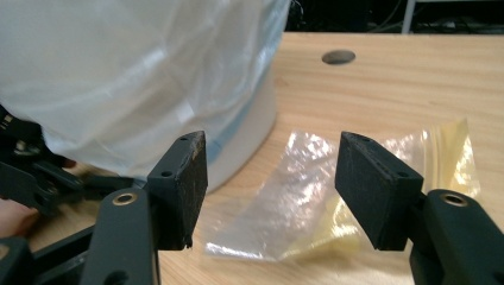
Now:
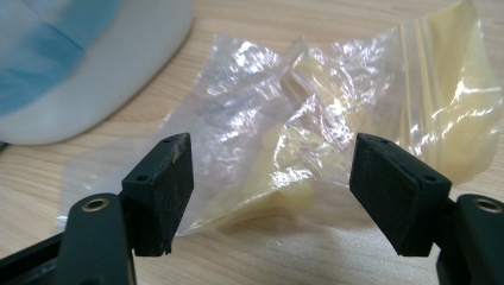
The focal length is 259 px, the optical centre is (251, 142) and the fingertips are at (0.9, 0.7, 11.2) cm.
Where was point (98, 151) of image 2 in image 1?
[218, 205]
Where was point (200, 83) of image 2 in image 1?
[282, 162]
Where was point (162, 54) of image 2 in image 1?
[258, 142]
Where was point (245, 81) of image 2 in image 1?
[313, 162]
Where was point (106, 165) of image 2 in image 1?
[225, 215]
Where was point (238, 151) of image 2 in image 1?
[309, 212]
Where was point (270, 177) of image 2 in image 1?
[330, 230]
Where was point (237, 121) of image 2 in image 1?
[308, 191]
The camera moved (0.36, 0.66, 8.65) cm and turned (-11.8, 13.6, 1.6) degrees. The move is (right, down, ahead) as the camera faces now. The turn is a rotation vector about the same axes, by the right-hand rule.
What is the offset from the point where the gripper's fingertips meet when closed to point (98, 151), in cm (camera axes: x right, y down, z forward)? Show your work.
Match in image 1: (218, 205)
Lens distortion: small
Corrected for the turn = (218, 205) rotated by (11.8, -13.6, -1.6) degrees = (155, 154)
Shift in x = 155 - 98 = 57 px
Pixels from centre = 155 - 251 = -96 px
Depth = (focal length * move right - pixels from centre * move ahead) / shift = (259 * 0.36 - (-96) * 8.65) / 57 = (93.24 - (-830.4)) / 57 = 923.64 / 57 = 16.2 cm
Right of the camera = (x - centre x) * depth / focal length = (98 - 251) * 16.2 / 259 = -9.6 cm
Down from the camera = (y - centre y) * depth / focal length = (151 - 142) * 16.2 / 259 = 0.6 cm
From the fingertips = (right, down, depth) - fingertips = (-9.6, 0.6, 16.2) - (0.9, 0.7, 11.2) = (-10.5, -0.1, 5.0) cm
Would closing now pinch that exact spot? no
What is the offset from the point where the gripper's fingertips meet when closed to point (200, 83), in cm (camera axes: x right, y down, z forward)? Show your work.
Match in image 1: (282, 162)
Lens distortion: small
Corrected for the turn = (282, 162) rotated by (11.8, -13.6, -1.6) degrees = (220, 108)
Shift in y = 108 - 83 = 25 px
Pixels from centre = 108 - 142 = -34 px
Depth = (focal length * move down - pixels from centre * move ahead) / shift = (259 * 0.66 - (-34) * 8.65) / 25 = (170.94 - (-294.1)) / 25 = 465.04 / 25 = 18.6 cm
Right of the camera = (x - centre x) * depth / focal length = (200 - 251) * 18.6 / 259 = -3.7 cm
Down from the camera = (y - centre y) * depth / focal length = (83 - 142) * 18.6 / 259 = -4.2 cm
From the fingertips = (right, down, depth) - fingertips = (-3.7, -4.2, 18.6) - (0.9, 0.7, 11.2) = (-4.6, -4.9, 7.4) cm
Would closing now pinch that exact spot? no
